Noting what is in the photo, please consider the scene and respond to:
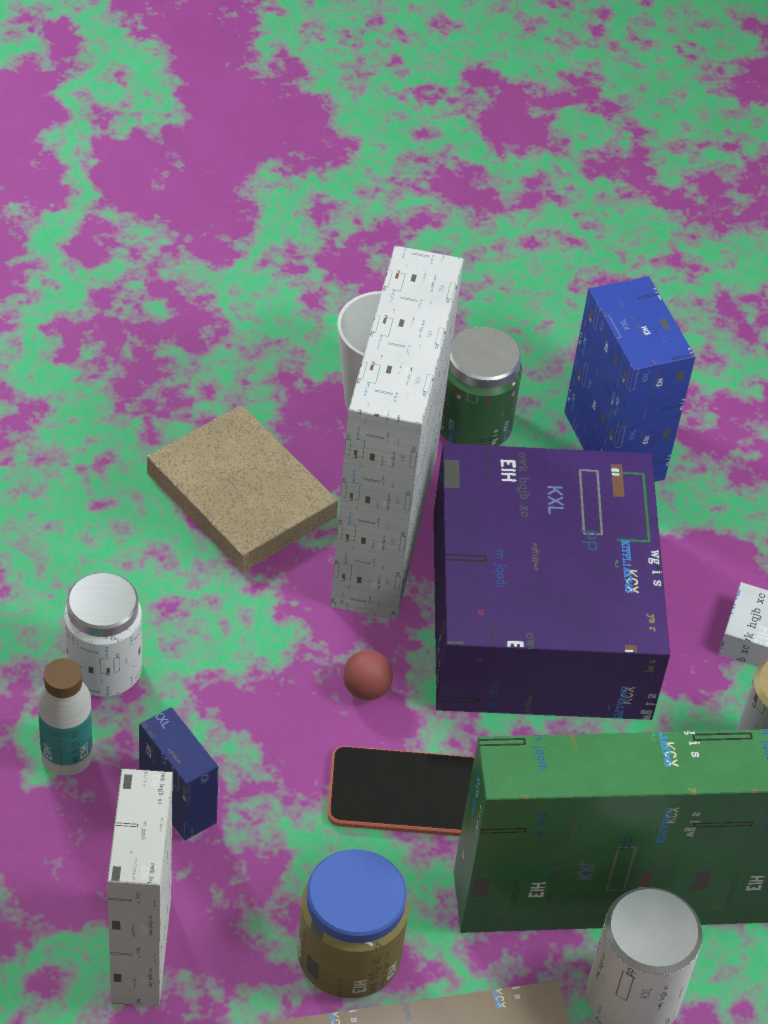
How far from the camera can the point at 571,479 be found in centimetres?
211.7

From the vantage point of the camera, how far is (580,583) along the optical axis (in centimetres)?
204.3

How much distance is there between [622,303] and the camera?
2.16m

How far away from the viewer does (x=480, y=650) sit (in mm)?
1999

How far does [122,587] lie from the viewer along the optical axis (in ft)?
6.56

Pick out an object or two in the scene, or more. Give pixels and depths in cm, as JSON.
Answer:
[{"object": "box", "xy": [548, 583], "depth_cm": 204.1}, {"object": "jar", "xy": [481, 387], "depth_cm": 218.7}]

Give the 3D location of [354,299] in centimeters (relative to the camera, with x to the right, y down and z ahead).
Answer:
(-2.7, -19.5, 222.5)

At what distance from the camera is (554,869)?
186.4 centimetres

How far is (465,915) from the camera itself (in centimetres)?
190.8

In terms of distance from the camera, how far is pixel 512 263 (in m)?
2.42

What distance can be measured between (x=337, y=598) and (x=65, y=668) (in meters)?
0.29

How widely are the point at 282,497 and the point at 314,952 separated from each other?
47.7 centimetres

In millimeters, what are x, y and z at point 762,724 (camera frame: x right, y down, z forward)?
(307, 172, 1965)

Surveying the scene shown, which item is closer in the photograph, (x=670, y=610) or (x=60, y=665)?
(x=60, y=665)

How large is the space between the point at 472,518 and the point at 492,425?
0.17 meters

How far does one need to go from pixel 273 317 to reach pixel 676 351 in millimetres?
429

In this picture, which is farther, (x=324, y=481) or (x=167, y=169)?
(x=167, y=169)

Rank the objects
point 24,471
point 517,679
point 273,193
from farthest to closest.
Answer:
point 273,193 → point 24,471 → point 517,679
